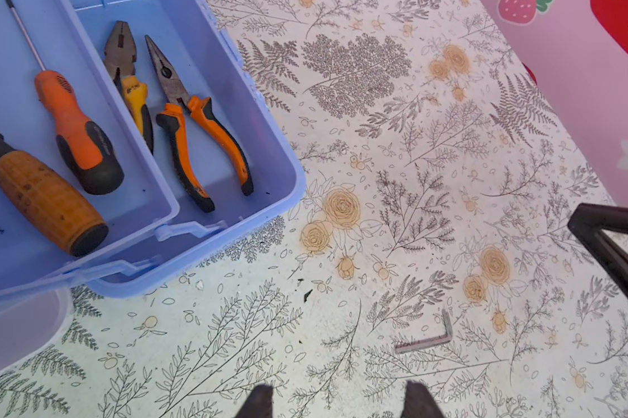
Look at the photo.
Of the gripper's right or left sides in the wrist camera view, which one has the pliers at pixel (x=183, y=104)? left
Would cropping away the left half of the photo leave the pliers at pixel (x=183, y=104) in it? no
